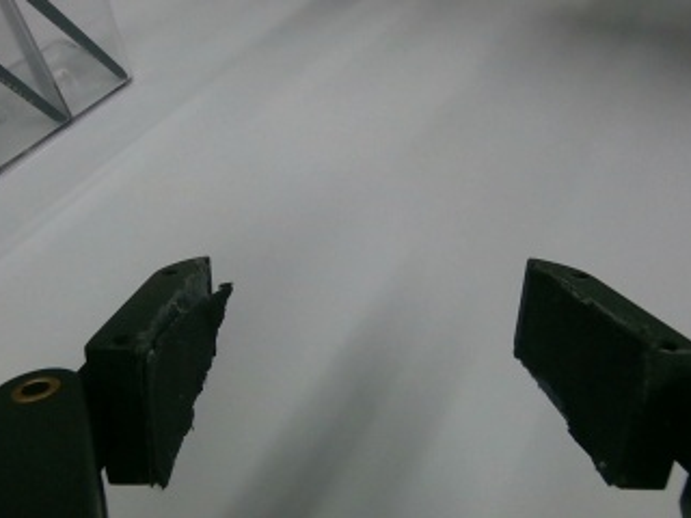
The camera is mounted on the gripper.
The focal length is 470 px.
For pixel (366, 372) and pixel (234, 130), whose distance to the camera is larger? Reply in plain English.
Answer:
It would be pixel (234, 130).
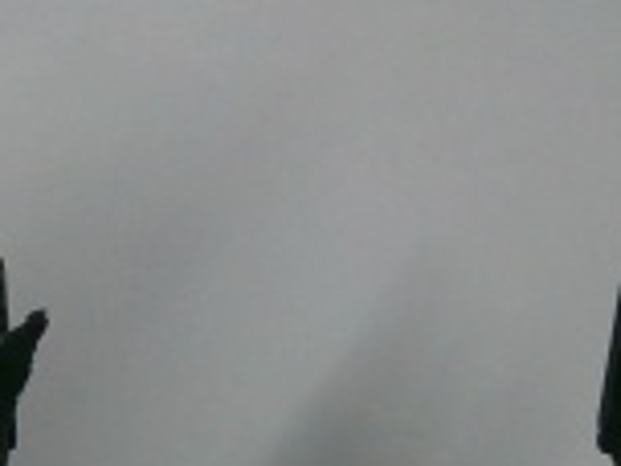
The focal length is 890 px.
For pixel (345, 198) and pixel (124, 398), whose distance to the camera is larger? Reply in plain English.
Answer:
It would be pixel (345, 198).
